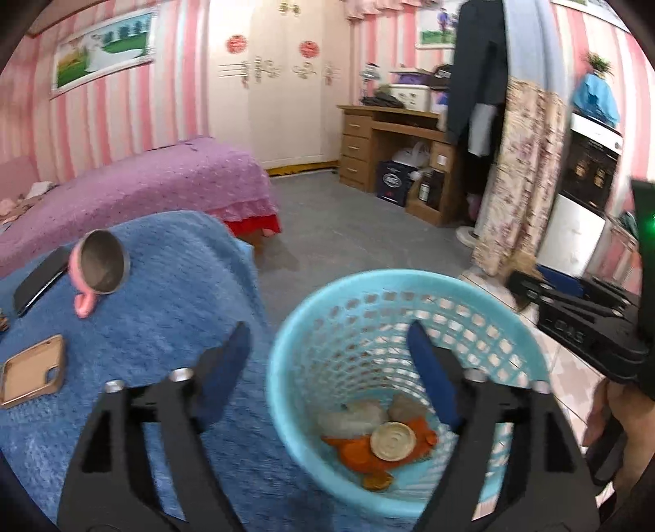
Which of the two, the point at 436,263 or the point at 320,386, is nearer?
the point at 320,386

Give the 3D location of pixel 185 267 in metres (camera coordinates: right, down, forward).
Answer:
(-0.171, 0.008, 0.272)

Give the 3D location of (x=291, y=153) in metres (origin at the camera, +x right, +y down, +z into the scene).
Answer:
(-0.366, -1.106, 2.432)

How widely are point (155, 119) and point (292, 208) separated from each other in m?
1.952

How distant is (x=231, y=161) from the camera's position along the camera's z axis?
0.916m

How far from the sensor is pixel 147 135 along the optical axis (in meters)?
1.939

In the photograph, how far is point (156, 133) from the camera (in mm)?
2000

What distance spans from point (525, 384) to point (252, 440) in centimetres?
24.1

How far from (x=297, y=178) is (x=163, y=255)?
7.404 ft

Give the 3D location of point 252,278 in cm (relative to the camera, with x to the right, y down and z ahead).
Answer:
(-12.2, 2.9, 40.0)

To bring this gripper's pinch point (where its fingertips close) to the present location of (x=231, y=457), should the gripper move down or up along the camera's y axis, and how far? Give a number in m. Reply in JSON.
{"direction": "down", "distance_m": 0.086}

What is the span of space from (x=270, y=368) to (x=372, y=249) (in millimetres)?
1169

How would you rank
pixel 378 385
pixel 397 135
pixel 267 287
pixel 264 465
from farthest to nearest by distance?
1. pixel 397 135
2. pixel 267 287
3. pixel 378 385
4. pixel 264 465

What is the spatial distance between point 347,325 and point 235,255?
0.761 feet

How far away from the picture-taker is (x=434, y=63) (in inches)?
59.98

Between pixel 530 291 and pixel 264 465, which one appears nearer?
pixel 264 465

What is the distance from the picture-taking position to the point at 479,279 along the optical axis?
1088 millimetres

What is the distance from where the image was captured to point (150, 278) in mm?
241

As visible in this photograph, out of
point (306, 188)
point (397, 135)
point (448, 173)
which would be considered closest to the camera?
point (448, 173)

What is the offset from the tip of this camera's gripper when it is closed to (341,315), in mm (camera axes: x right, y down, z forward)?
(16, 25, 141)

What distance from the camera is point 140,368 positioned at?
15.2 cm

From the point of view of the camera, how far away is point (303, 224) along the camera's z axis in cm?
152.3

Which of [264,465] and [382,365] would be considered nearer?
[264,465]

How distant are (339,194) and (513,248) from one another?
4.544 ft

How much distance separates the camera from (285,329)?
0.670ft

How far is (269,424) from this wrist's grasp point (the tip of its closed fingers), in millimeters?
84

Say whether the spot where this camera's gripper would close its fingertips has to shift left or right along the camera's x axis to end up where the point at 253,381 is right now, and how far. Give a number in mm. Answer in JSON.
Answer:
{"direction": "left", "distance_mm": 56}
